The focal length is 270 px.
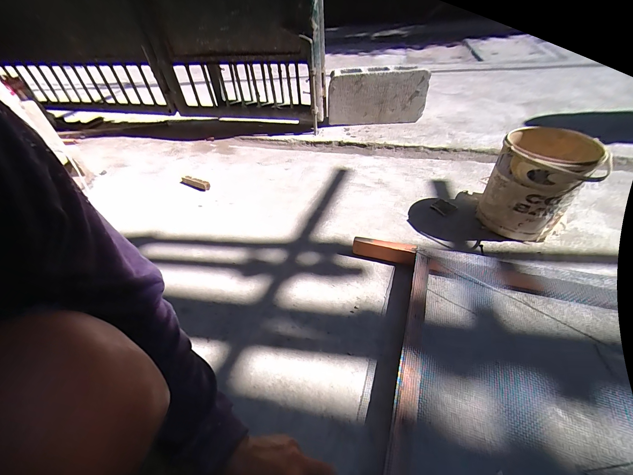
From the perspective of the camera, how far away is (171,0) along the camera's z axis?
0.903 m

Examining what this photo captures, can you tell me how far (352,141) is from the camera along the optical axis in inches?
43.36

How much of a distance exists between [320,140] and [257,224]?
0.570 m

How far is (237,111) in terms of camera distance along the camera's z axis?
3.917 ft

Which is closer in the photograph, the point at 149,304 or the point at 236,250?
the point at 149,304

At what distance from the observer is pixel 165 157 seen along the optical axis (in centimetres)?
109.8

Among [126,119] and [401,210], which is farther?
[126,119]

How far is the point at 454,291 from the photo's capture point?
1.775 feet

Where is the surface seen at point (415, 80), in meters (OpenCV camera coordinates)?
(0.388, -0.615, 1.059)

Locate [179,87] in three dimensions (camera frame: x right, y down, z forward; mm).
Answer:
(-612, -671, 1212)

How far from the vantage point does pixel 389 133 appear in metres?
1.124

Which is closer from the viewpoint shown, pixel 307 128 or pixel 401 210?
pixel 401 210

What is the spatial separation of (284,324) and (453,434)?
0.316 m

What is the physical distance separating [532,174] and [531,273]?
0.197 metres

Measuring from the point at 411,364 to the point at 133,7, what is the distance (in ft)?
4.610

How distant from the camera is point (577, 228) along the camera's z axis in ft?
2.114

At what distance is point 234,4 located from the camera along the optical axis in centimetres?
84.6

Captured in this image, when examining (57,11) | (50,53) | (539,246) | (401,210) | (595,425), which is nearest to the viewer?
(595,425)

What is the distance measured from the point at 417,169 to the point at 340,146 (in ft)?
1.132

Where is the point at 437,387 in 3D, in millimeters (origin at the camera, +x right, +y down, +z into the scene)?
(189, 234, 420)

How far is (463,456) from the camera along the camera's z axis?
36.0 cm

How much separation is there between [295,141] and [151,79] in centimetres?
71.8

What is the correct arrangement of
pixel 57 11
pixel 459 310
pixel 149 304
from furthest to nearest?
1. pixel 57 11
2. pixel 459 310
3. pixel 149 304
